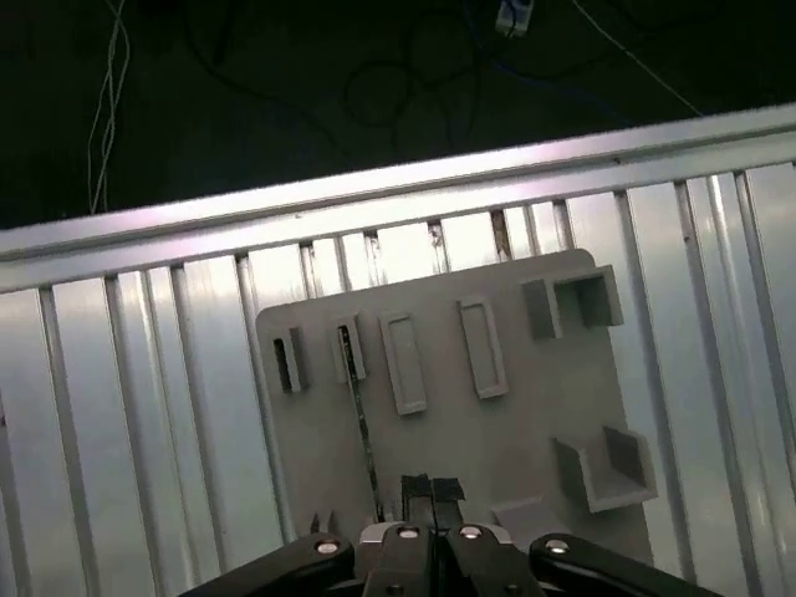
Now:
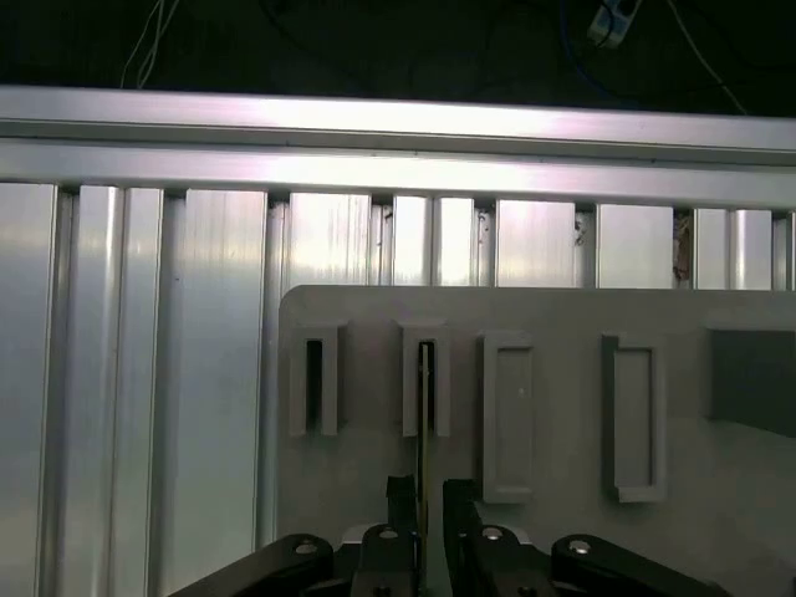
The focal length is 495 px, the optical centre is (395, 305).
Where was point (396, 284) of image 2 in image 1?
[324, 295]
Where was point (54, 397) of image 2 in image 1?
[128, 408]
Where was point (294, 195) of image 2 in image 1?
[250, 253]
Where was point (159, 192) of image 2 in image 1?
[166, 268]
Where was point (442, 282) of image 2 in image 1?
[352, 288]
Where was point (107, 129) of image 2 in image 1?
[126, 236]
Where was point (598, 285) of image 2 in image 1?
[450, 269]
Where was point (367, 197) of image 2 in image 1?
[296, 244]
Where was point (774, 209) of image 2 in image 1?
[553, 199]
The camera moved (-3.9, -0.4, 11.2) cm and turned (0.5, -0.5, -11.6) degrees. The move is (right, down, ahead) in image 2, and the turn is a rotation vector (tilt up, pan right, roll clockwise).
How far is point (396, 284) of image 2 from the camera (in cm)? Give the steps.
Same point in image 1: (324, 295)
Lens distortion: small
Without the rotation = (324, 295) rotated by (-0.5, 0.5, 11.6) degrees = (331, 286)
Disparity in x = 331 - 396 = -65 px
Pixels from centre = 331 - 395 = -64 px
Depth = (focal length * move right - pixels from centre * move ahead) / disparity = (495 * (-3.9) - (-64) * 11.2) / (-65) = (-1930.5 - (-716.8)) / (-65) = -1213.7 / (-65) = 18.7 cm
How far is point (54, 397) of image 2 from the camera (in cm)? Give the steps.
Same point in image 1: (128, 408)
Lens distortion: small
Without the rotation = (128, 408) rotated by (-0.5, 0.5, 11.6) degrees = (118, 357)
Disparity in x = 118 - 54 = 64 px
Pixels from centre = 118 - 395 = -277 px
Depth = (focal length * move right - pixels from centre * move ahead) / disparity = (495 * (-3.9) - (-277) * 11.2) / 64 = (-1930.5 - (-3102.4)) / 64 = 1171.9 / 64 = 18.3 cm
